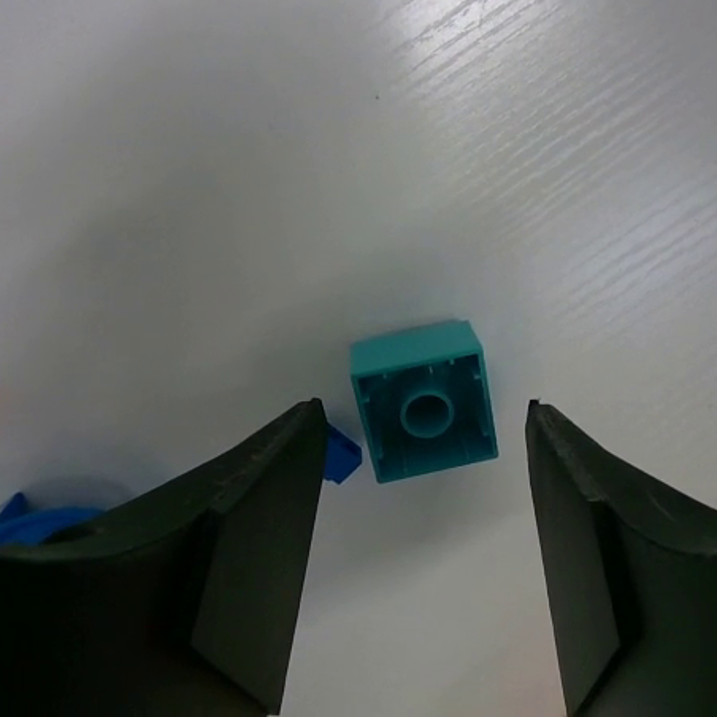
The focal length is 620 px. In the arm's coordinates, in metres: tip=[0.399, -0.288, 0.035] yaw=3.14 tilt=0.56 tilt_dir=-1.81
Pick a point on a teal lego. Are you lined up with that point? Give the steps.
Teal lego: pixel (424, 402)
Going straight down, the gripper lands at: (421, 406)
Gap right in the picture ≈ 0.001 m
Gap up in the picture ≈ 0.000 m
Picture right, in the arm's axes = (cos(yaw), sin(yaw)) = (cos(3.14), sin(3.14)) = (-1.000, 0.002)
Picture up, in the arm's axes = (-sin(yaw), cos(yaw)) = (-0.002, -1.000)
Move = gap right × picture right + gap up × picture up = 0.001 × (-1.000, 0.002) + 0.000 × (-0.002, -1.000) = (-0.001, 0.000) m
Target = tip + move = (0.399, -0.288) + (-0.001, 0.000) = (0.398, -0.288) m
Distance to move = √((-0.001)² + 0.000²) = 0.001 m
Lined up (within 0.02 m)? 0.001 < 0.02, so yes
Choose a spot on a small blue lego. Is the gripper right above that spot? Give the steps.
Small blue lego: pixel (343, 451)
Going straight down, the gripper lands at: (421, 406)
Gap right in the picture ≈ -0.020 m
Gap up in the picture ≈ -0.018 m
Picture right, in the arm's axes = (cos(yaw), sin(yaw)) = (cos(3.14), sin(3.14)) = (-1.000, 0.002)
Picture up, in the arm's axes = (-sin(yaw), cos(yaw)) = (-0.002, -1.000)
Move = gap right × picture right + gap up × picture up = -0.020 × (-1.000, 0.002) + (-0.018) × (-0.002, -1.000) = (0.020, 0.018) m
Target = tip + move = (0.399, -0.288) + (0.020, 0.018) = (0.419, -0.270) m
Distance to move = √(0.020² + 0.018²) = 0.027 m
Lined up (within 0.02 m)? 0.027 ≥ 0.02, so no
